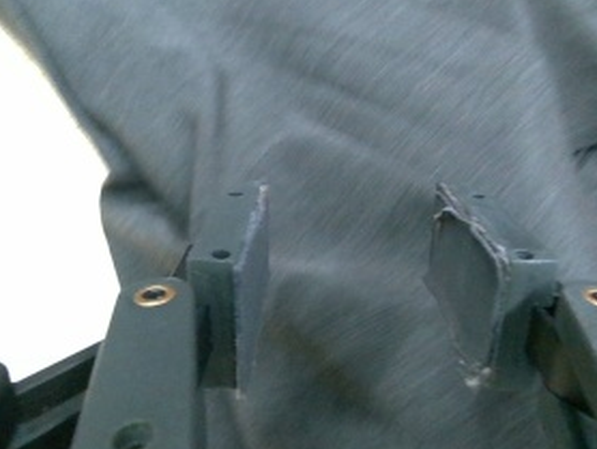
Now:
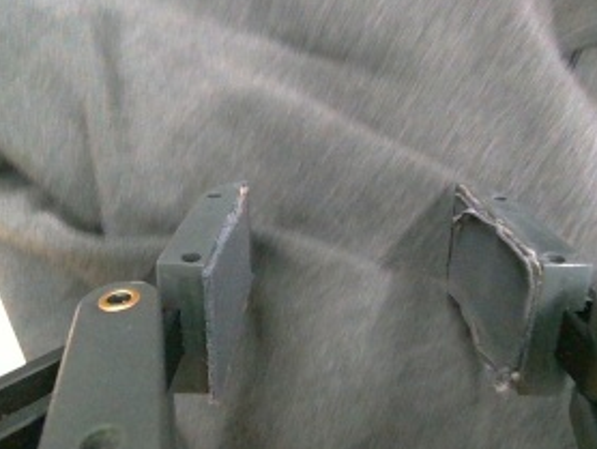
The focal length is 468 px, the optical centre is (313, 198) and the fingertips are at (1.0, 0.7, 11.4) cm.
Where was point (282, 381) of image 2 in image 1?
[303, 381]
